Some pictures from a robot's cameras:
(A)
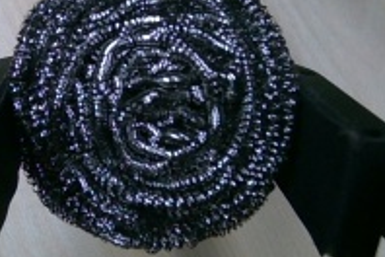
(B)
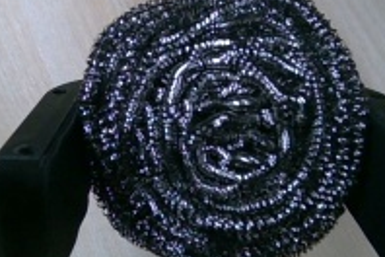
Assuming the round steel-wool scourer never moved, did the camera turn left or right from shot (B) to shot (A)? right
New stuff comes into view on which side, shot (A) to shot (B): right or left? left
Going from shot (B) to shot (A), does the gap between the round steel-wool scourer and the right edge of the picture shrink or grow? grow
